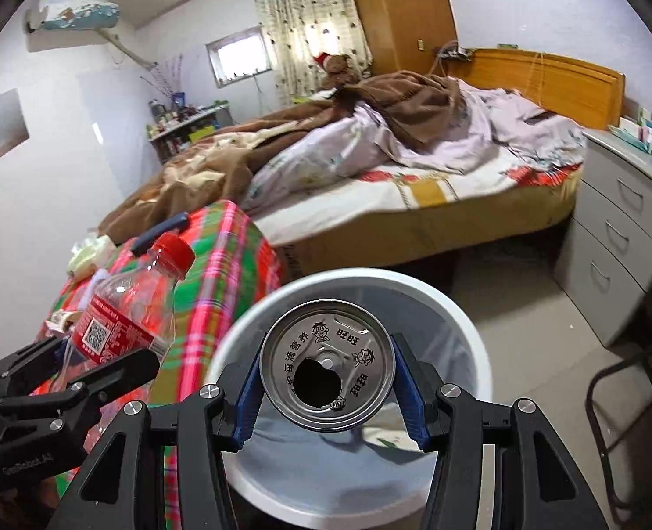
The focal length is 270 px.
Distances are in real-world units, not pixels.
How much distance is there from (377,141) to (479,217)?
1.215ft

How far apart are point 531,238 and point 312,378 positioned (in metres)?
1.18

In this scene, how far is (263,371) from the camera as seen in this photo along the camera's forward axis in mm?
89

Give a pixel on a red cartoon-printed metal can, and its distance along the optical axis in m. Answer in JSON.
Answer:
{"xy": [328, 363], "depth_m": 0.088}

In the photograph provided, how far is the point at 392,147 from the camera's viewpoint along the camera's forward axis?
0.76 metres

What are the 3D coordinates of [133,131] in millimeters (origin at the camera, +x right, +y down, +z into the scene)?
(-1650, -1167, 1677)

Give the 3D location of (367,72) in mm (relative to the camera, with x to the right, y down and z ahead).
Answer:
(387, -1829, 2072)

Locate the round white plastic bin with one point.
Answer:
[478, 333]

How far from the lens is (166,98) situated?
2.00 m

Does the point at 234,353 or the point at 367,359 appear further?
the point at 234,353

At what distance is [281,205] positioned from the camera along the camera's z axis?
27.57 inches

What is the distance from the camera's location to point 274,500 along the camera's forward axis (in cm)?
12.9

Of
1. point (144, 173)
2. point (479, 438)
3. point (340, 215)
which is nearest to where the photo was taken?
point (479, 438)

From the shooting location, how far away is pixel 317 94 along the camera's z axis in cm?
213.8

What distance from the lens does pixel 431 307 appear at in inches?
9.36

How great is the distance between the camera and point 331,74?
2085 millimetres

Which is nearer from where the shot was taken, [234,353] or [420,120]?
[234,353]

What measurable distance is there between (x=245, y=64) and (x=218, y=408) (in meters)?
2.94

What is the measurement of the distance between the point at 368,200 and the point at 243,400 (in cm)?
60.5
